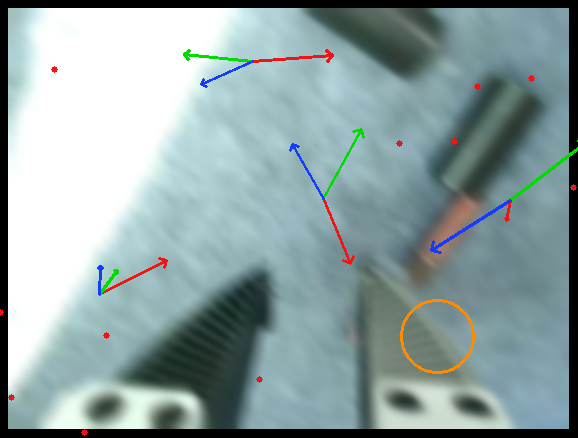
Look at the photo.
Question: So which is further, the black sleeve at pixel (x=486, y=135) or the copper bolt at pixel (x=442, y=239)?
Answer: The copper bolt.

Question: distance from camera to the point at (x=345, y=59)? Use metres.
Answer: 0.117 meters.

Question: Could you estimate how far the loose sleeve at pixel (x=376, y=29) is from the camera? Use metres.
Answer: 0.101 meters.

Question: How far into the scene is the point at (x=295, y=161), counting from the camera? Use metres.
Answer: 0.132 meters.

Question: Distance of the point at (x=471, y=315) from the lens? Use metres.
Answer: 0.169 meters.

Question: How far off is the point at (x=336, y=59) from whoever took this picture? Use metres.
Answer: 0.117 meters.

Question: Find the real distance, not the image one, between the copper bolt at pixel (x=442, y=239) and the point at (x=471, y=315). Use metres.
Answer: 0.049 meters.

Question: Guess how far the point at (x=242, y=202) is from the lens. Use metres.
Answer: 0.138 meters.

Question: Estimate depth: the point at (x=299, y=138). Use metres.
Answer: 0.128 meters.

